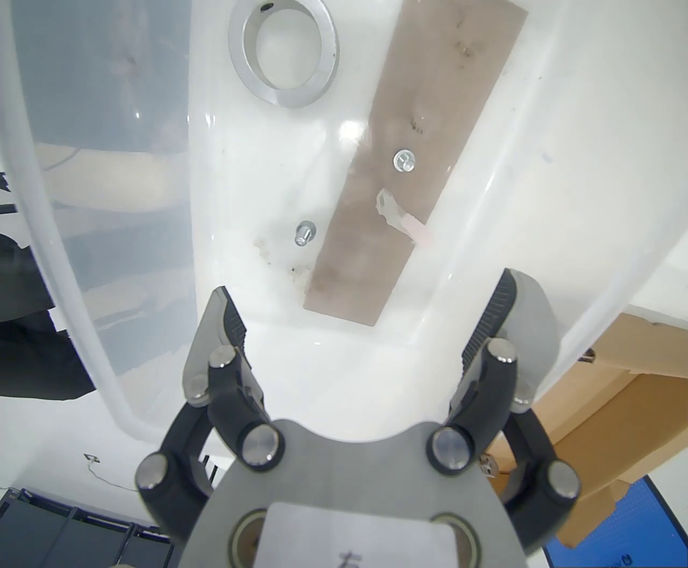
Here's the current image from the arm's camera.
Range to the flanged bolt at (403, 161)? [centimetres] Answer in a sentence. In camera coordinates, the flanged bolt at (403, 161) has a depth of 15.0 centimetres.
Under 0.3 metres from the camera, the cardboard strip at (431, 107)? yes
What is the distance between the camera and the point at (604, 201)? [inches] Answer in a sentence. Relative to the camera, the point at (604, 201) sits at a depth of 6.5 inches.
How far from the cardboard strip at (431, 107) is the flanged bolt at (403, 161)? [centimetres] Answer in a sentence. distance from the flanged bolt at (403, 161) to the cardboard strip at (431, 107) is roughly 3.0 centimetres
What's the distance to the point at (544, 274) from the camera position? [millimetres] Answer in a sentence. The point at (544, 274) sits 197 millimetres from the camera.
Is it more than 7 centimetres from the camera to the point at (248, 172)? yes
